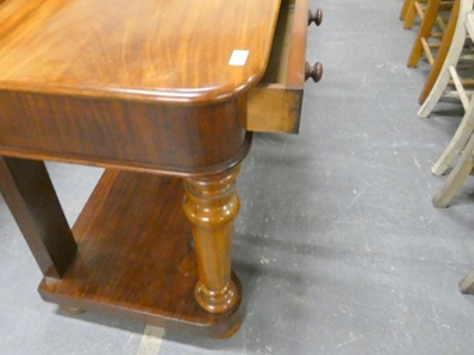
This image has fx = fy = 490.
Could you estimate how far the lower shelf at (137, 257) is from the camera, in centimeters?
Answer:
about 106.0 cm
